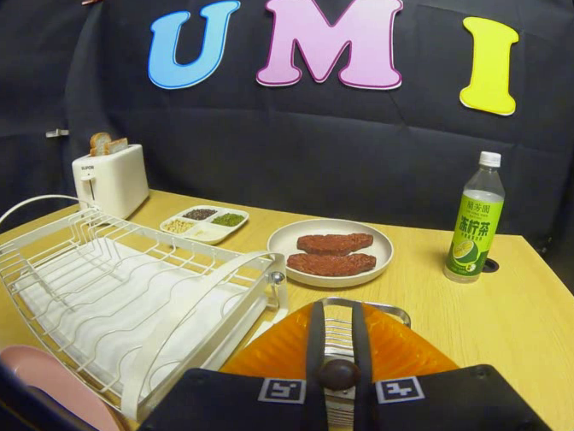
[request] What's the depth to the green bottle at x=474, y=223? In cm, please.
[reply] about 30.8 centimetres
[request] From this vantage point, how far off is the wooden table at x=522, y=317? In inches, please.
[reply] about 9.5 inches
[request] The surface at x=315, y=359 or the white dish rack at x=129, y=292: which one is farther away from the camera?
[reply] the white dish rack at x=129, y=292
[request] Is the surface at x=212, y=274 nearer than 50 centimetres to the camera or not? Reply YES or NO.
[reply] YES
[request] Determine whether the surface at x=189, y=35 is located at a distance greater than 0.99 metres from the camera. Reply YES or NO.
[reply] NO
